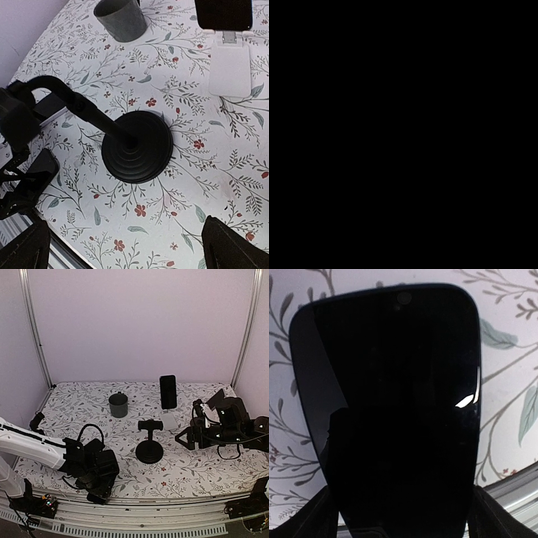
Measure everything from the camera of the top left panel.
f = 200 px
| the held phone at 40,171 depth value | 36 cm |
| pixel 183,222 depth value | 23 cm |
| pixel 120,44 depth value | 40 cm |
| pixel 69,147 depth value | 35 cm |
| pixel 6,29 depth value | 55 cm |
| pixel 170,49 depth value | 34 cm |
